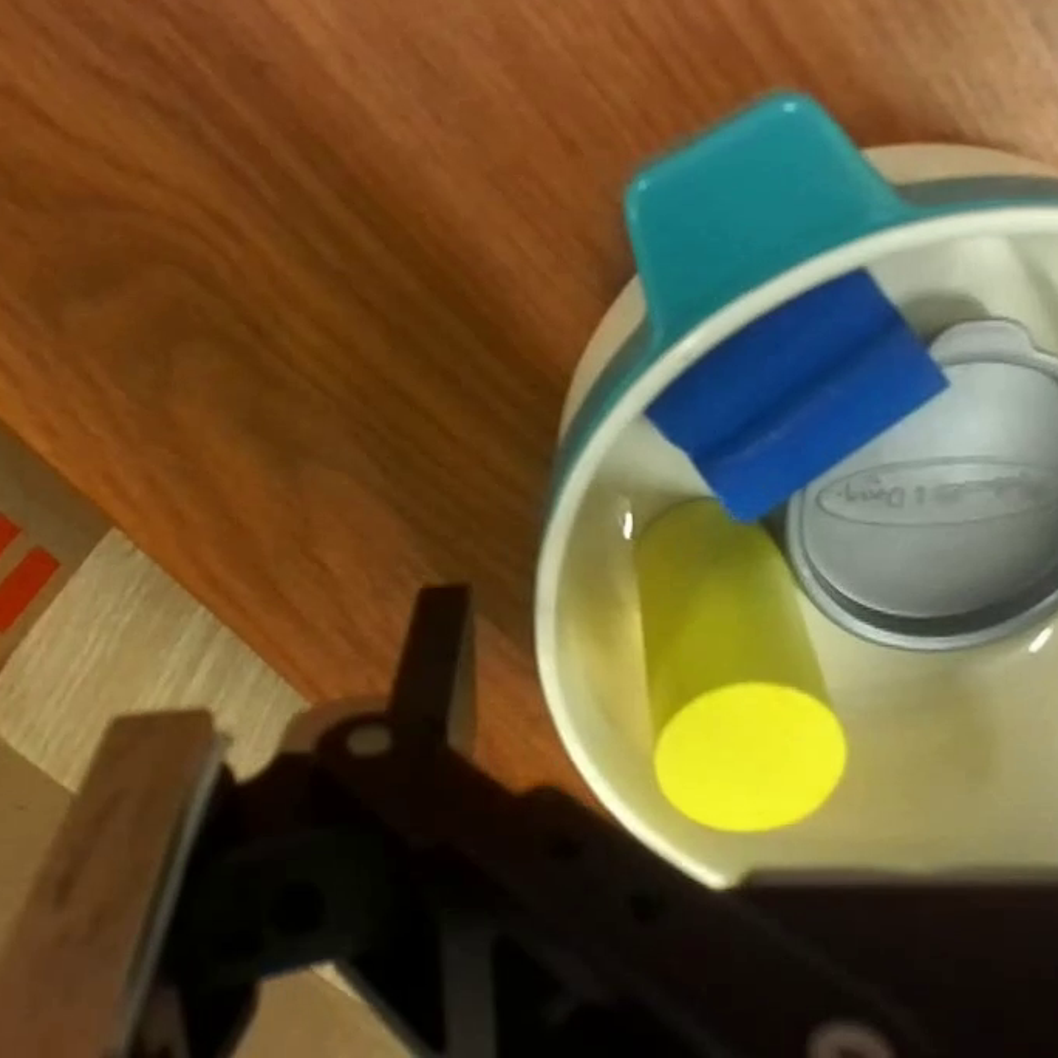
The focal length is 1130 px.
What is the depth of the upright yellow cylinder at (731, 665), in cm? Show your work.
Physical size: about 2.8 cm
Edge pixels: (645, 674), (817, 658)
Apparent size = sqrt((817 - 645)^2 + (674 - 658)^2) = 173 px
Depth = focal length * physical size / apparent size = 1130 * 2.8 / 173 = 18.3 cm
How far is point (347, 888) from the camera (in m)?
0.12
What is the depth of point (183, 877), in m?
0.10
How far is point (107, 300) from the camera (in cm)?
21.0
